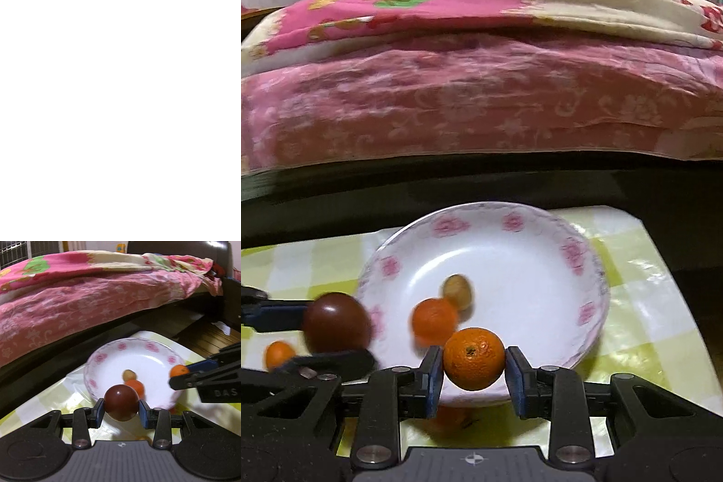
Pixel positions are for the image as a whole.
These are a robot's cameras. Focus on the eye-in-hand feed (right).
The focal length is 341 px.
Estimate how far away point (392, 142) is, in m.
0.289
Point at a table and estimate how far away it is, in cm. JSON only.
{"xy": [648, 315], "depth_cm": 23.4}
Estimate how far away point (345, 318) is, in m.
0.177
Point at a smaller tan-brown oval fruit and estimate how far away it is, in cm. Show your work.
Position in the image: (457, 292)
Opposite edges: (446, 278), (471, 306)
Apparent span = sqrt((471 - 446)^2 + (306 - 278)^2) = 38 px
True span ≈ 2.7 cm
Depth = focal length * true span / apparent span = 341 * 2.7 / 38 = 24.2 cm
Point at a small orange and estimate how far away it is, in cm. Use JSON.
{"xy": [474, 358], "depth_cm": 14.2}
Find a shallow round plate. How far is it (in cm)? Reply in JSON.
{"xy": [571, 252], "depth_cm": 25.9}
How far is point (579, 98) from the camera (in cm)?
26.2
